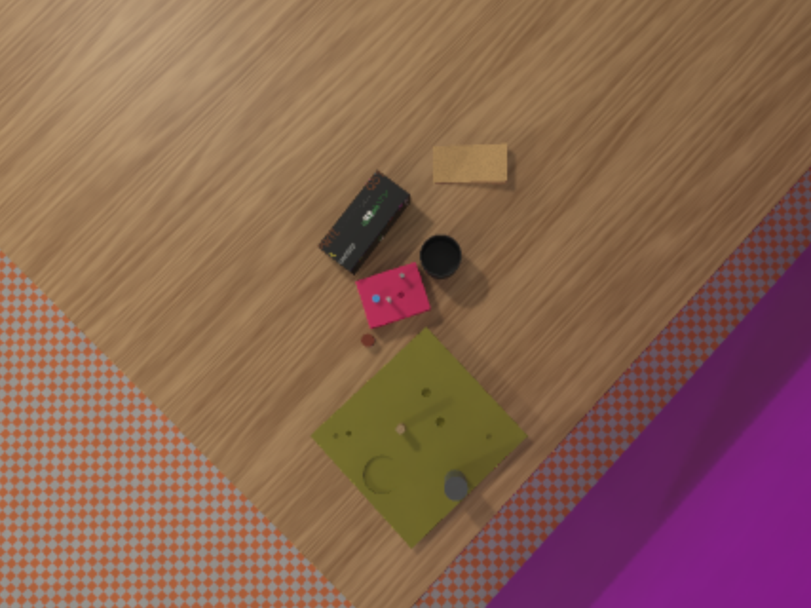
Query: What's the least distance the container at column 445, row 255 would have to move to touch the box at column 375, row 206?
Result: ~5.2 cm
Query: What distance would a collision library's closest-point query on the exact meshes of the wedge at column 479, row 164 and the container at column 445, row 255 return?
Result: ~7.8 cm
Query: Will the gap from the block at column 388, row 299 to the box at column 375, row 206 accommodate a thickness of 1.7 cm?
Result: no
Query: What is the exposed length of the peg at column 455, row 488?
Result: ~6.1 cm
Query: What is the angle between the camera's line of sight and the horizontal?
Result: ~85 degrees
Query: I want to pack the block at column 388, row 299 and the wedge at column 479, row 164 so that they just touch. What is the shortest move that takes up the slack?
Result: ~11.0 cm
